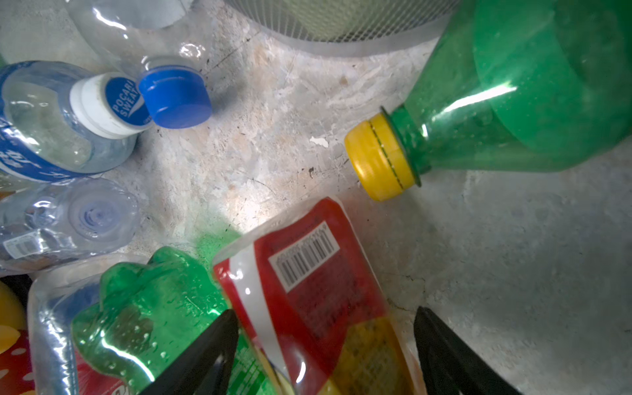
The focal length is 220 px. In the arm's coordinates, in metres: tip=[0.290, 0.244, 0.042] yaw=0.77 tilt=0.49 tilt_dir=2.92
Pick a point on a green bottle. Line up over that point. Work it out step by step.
Green bottle: pixel (494, 91)
Spot straight below the gripper: (322, 321)
Gap right in the image ≈ 0.055 m
Gap up in the image ≈ 0.079 m
Image right, in the arm's axes = (cos(yaw), sin(yaw)) = (cos(0.77), sin(0.77)) = (0.718, 0.696)
Image up, in the arm's axes = (-sin(yaw), cos(yaw)) = (-0.696, 0.718)
Move = gap right × image right + gap up × image up = 0.055 × (0.718, 0.696) + 0.079 × (-0.696, 0.718) = (-0.015, 0.095) m
Target = tip + move = (0.290, 0.244) + (-0.015, 0.095) = (0.275, 0.339) m
Distance to move = √((-0.015)² + 0.095²) = 0.096 m
Already lined up (within 0.02 m)? 0.096 ≥ 0.02, so no
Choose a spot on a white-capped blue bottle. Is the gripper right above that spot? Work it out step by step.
White-capped blue bottle: pixel (73, 116)
Spot straight below the gripper: (322, 321)
Gap right in the image ≈ -0.136 m
Gap up in the image ≈ 0.087 m
Image right, in the arm's axes = (cos(yaw), sin(yaw)) = (cos(0.77), sin(0.77)) = (0.718, 0.696)
Image up, in the arm's axes = (-sin(yaw), cos(yaw)) = (-0.696, 0.718)
Move = gap right × image right + gap up × image up = -0.136 × (0.718, 0.696) + 0.087 × (-0.696, 0.718) = (-0.158, -0.032) m
Target = tip + move = (0.290, 0.244) + (-0.158, -0.032) = (0.132, 0.212) m
Distance to move = √((-0.158)² + (-0.032)²) = 0.161 m
Lined up (within 0.02 m)? 0.161 ≥ 0.02, so no
